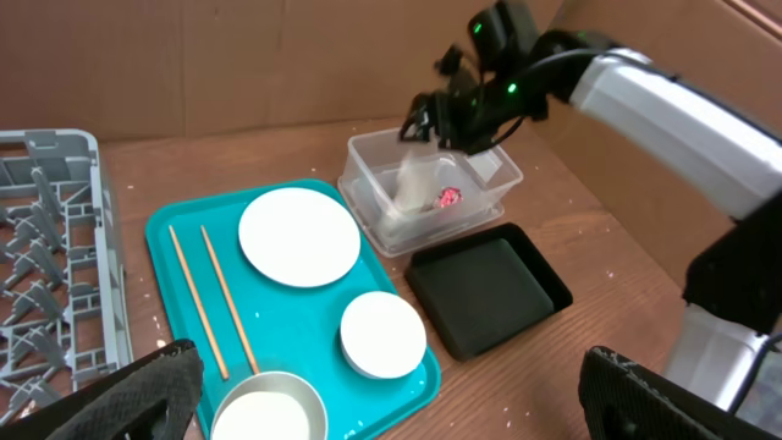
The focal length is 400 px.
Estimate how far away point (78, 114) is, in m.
0.57
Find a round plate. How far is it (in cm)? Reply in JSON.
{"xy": [299, 238], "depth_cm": 62.8}
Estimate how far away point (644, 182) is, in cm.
89.5
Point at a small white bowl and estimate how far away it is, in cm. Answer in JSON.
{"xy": [381, 328], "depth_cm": 55.2}
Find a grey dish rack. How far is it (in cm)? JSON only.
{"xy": [64, 313], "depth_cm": 44.6}
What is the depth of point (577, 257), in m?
0.84
